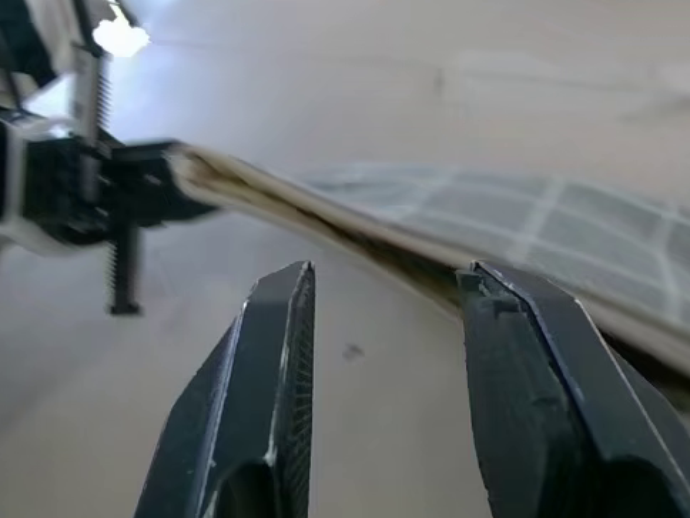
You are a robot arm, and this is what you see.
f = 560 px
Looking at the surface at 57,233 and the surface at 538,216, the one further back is the surface at 57,233.
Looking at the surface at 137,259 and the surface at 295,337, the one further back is the surface at 137,259.
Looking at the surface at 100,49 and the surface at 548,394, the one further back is the surface at 100,49.
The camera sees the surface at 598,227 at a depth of 8.2 inches.
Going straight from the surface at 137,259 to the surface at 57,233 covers 1.4 inches.
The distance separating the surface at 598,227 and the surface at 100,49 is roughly 8.5 inches.
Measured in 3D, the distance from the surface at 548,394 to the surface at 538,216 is 6.1 inches.
